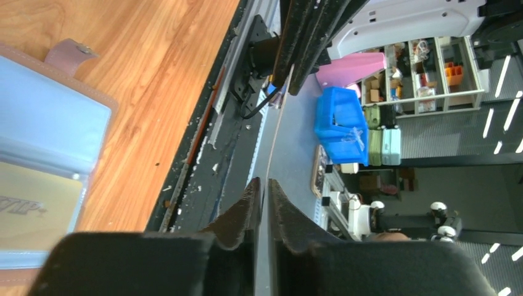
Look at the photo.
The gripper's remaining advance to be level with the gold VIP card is 15 mm.
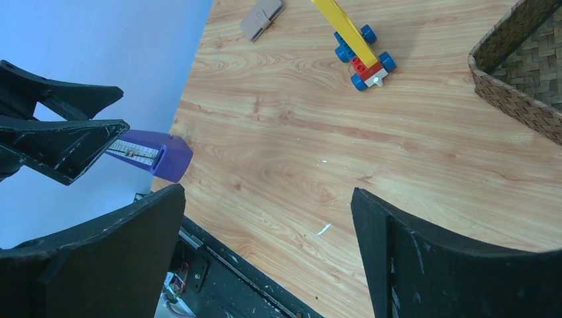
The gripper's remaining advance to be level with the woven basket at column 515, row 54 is 213 mm.
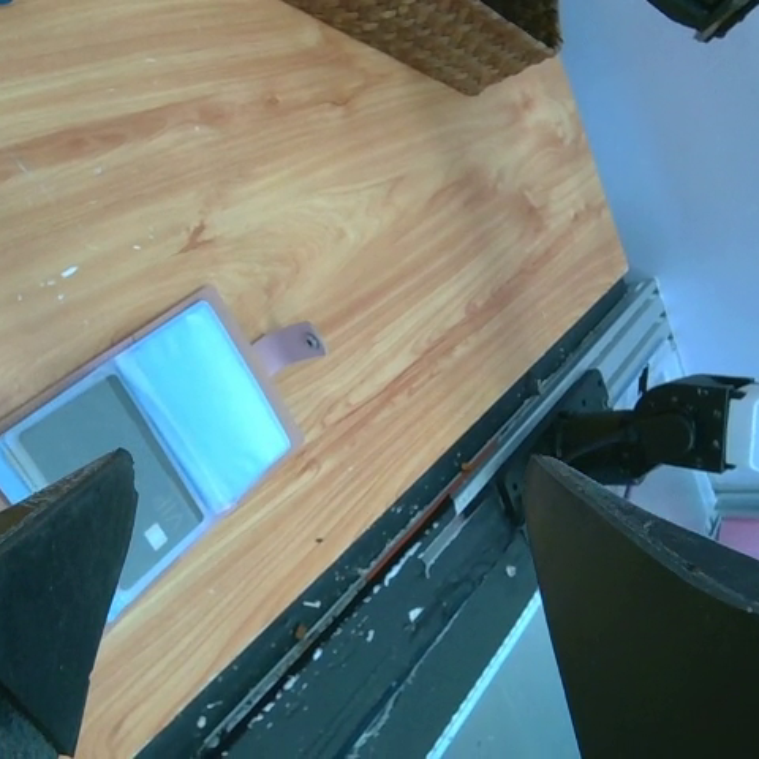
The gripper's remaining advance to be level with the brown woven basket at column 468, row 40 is 407 mm.
